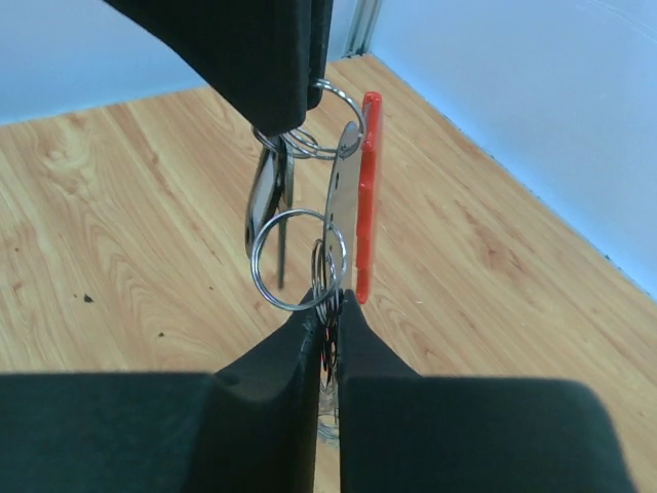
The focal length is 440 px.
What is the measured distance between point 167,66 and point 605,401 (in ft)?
2.28

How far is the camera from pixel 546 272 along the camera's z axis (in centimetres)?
55.2

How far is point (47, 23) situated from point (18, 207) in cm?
23.1

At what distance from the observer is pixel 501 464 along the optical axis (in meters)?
0.03

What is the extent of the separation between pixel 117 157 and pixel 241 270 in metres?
0.20

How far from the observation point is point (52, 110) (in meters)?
0.58

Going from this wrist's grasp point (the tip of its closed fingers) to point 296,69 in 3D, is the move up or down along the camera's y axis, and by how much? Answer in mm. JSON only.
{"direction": "up", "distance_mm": 52}

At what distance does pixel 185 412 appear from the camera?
33 millimetres

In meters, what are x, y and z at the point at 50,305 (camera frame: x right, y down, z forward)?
(-0.240, 0.051, 0.392)

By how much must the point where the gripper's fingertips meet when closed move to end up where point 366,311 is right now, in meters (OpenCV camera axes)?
(0.039, 0.049, 0.309)

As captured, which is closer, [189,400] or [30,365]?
[189,400]

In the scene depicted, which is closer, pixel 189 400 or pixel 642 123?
pixel 189 400

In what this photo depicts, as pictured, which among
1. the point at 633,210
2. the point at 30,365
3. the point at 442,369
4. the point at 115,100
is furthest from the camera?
the point at 115,100

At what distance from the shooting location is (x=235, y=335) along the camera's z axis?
16.22 inches

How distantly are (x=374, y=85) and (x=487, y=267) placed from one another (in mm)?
375

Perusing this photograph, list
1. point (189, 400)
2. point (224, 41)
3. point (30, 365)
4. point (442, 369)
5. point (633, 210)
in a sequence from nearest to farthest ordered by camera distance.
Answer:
1. point (189, 400)
2. point (224, 41)
3. point (30, 365)
4. point (442, 369)
5. point (633, 210)

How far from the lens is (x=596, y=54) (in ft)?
1.76

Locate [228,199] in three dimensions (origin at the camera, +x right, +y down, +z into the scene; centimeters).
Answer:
(-11.3, -5.3, 51.0)

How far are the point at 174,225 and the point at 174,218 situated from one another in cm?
1.0

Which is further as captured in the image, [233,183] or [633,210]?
[633,210]

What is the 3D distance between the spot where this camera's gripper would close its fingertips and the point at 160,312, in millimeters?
305

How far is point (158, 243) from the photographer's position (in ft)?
1.49

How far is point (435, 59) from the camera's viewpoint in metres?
0.72

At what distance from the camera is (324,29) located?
0.269ft

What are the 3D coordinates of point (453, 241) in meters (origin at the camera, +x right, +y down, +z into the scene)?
(0.157, -0.006, 0.549)

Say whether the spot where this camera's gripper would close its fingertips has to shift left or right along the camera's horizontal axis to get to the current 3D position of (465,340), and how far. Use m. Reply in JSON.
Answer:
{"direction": "right", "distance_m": 0.144}

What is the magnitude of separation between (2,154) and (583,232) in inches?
29.18
